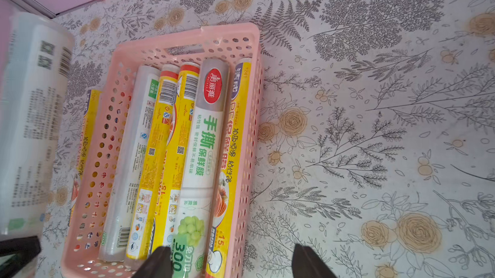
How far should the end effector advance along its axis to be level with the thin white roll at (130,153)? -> About 234 mm along the axis.
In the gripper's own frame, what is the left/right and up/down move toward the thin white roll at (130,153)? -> To center the thin white roll at (130,153) on the tool axis, the gripper moves 167 mm to the left and 78 mm down.
